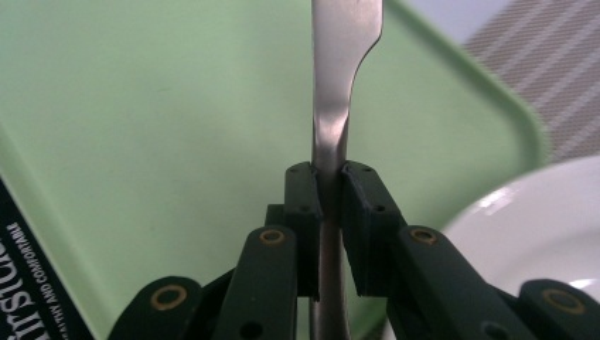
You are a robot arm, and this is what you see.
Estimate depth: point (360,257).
approx. 78mm
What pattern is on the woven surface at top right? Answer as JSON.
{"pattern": "stripes"}
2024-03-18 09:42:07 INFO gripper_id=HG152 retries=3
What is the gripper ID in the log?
HG152
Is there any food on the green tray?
No, no food is visible on the green tray.
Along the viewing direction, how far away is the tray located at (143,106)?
approx. 211mm
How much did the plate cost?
Can't tell from the photo.
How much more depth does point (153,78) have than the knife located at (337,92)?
approx. 117mm
